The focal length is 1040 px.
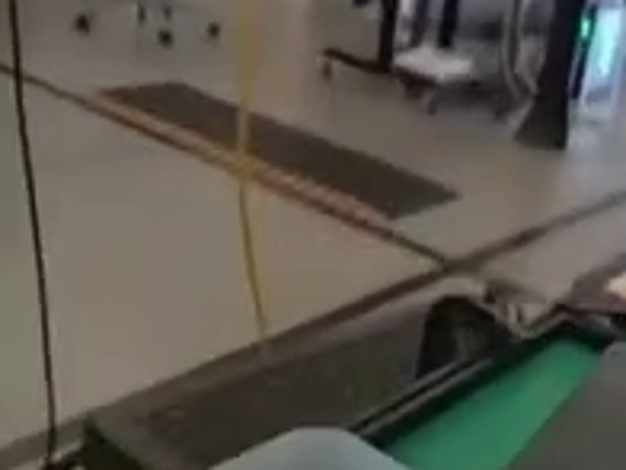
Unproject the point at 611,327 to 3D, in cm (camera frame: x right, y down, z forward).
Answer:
(24.8, 7.8, 83.5)

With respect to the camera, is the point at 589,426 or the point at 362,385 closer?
the point at 589,426

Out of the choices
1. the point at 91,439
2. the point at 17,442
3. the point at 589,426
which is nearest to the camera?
the point at 589,426

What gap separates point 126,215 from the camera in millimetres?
3339

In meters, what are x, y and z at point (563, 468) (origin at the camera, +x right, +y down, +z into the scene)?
(0.018, 0.017, 0.073)

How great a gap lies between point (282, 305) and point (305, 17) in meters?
3.176

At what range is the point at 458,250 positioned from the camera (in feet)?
10.770

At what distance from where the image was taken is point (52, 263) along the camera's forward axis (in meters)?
2.980

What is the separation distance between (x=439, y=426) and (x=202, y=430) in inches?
18.85

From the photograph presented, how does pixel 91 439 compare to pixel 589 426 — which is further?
pixel 91 439

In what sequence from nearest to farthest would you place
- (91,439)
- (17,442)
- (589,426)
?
1. (589,426)
2. (91,439)
3. (17,442)

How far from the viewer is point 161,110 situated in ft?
14.406

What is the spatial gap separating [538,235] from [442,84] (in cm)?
172.8

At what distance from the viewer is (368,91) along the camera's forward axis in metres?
4.995

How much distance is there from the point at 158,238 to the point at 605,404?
3.151m

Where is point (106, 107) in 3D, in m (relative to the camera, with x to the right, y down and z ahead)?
(-0.774, -0.504, 4.360)

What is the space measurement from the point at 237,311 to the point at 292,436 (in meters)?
2.286

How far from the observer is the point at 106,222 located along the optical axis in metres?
3.274

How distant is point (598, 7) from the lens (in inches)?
186.47

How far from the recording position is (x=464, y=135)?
447.4cm

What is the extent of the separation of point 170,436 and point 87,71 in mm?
3859

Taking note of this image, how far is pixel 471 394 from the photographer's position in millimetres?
733

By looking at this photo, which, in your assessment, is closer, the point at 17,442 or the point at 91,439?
the point at 91,439
